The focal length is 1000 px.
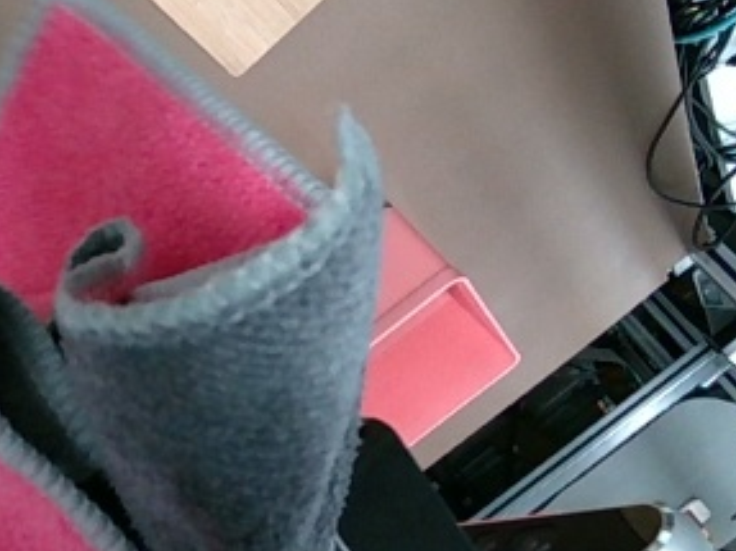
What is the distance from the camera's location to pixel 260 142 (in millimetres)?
166

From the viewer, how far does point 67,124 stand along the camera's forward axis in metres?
0.176

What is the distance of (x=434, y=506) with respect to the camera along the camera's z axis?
27.1 centimetres

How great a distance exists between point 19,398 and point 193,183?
46mm

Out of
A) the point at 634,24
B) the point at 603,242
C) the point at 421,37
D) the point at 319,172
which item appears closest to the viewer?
the point at 421,37

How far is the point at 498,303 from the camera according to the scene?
120.8cm

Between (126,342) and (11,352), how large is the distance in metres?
0.037

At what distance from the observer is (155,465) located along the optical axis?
0.145 m

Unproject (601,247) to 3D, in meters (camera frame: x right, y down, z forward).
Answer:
(0.287, -0.035, 1.262)

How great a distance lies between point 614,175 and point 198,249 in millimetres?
1017

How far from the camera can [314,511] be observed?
0.152 meters

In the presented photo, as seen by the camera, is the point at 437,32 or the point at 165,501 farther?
the point at 437,32

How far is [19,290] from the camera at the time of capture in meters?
0.178

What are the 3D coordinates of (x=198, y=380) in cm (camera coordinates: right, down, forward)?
(-2.4, 1.5, 13.7)

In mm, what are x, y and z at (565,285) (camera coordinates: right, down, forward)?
(246, 13, 1279)

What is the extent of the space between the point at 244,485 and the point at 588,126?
922mm

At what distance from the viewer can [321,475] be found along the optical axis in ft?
0.496

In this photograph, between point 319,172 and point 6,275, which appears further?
point 319,172

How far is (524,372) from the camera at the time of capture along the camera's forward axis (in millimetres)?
1428

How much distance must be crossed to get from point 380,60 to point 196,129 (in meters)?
0.598

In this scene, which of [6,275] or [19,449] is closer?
[19,449]

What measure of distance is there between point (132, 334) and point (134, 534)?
0.043 meters

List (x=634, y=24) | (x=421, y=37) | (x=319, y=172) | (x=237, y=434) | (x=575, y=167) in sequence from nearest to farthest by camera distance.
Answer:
(x=237, y=434) < (x=421, y=37) < (x=319, y=172) < (x=634, y=24) < (x=575, y=167)
